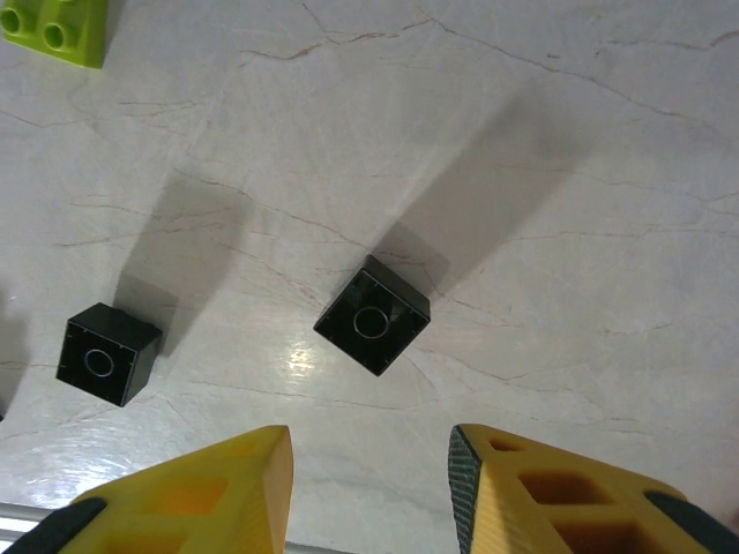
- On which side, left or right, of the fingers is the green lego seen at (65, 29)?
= left
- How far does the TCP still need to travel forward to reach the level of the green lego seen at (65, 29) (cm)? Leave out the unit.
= 10.9
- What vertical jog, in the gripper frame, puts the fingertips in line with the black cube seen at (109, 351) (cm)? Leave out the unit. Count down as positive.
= 3.7
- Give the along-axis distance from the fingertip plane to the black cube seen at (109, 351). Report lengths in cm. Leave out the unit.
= 8.5
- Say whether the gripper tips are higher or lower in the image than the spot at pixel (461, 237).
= lower
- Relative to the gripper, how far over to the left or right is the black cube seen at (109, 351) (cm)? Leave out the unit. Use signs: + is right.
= -10.7
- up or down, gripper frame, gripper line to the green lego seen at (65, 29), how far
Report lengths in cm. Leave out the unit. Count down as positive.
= -8.1
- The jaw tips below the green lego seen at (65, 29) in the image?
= yes
